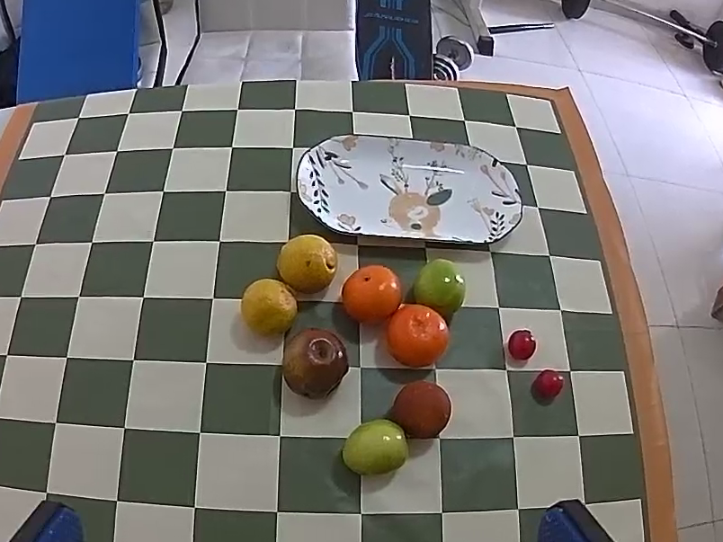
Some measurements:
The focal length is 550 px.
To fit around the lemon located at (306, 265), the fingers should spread 6 centimeters.
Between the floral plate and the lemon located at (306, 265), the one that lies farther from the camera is the floral plate.
